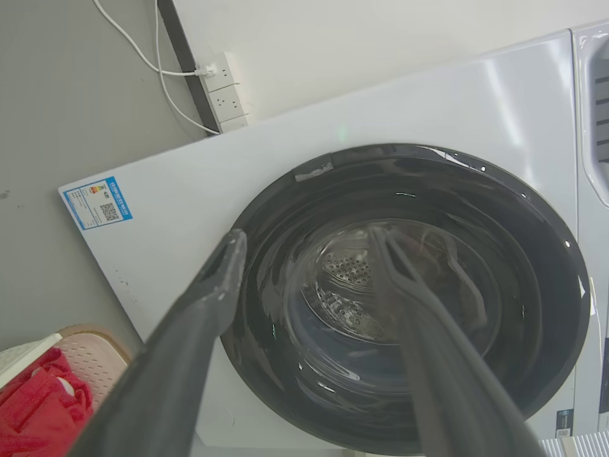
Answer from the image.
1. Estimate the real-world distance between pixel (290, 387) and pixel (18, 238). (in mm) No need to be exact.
470 millimetres
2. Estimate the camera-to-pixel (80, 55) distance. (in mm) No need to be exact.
604 millimetres
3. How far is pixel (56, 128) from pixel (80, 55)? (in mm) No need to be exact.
182 millimetres
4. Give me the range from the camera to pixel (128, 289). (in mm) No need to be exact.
567 millimetres
